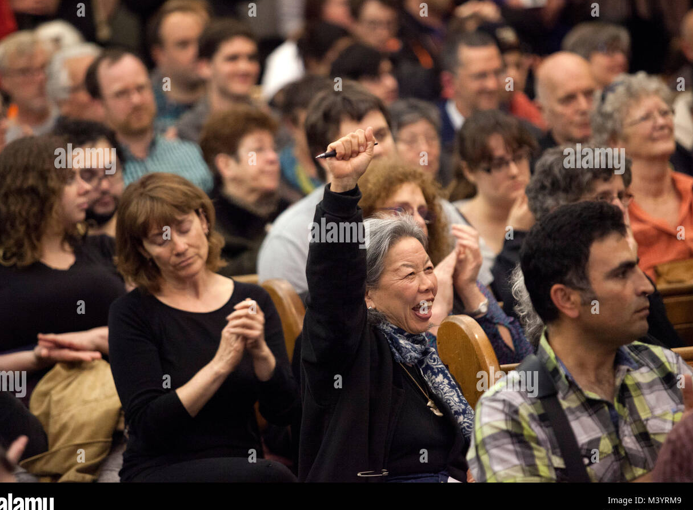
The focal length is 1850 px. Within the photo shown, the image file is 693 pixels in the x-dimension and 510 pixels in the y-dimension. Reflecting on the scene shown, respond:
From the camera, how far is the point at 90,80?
10.0 metres

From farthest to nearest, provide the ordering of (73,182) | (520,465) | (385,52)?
(385,52)
(73,182)
(520,465)

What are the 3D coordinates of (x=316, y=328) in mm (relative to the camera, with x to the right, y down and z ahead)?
(-74, 180, 4534)

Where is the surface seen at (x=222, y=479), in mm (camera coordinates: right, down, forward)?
(-363, 659, 5407)

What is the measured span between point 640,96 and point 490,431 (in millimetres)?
4377

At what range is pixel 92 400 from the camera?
20.1 feet

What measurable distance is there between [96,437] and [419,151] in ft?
11.3

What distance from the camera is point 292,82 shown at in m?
10.5

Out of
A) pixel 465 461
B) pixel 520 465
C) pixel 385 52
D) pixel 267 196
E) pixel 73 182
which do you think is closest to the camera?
pixel 520 465

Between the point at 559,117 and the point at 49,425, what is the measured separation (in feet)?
15.2

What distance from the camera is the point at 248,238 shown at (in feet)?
28.8

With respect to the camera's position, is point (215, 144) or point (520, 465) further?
point (215, 144)

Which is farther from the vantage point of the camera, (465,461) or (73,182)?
(73,182)

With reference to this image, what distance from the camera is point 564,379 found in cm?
425

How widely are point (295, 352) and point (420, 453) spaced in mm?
1159

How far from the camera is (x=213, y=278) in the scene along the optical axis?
619cm

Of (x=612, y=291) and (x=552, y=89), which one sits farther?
(x=552, y=89)

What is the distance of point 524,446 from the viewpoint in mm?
4075

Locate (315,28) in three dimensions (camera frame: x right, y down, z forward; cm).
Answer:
(-22, -157, 1285)

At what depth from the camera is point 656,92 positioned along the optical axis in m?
8.26

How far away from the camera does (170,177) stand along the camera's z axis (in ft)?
19.7

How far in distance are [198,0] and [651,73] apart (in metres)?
3.52

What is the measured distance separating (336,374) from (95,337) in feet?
6.75
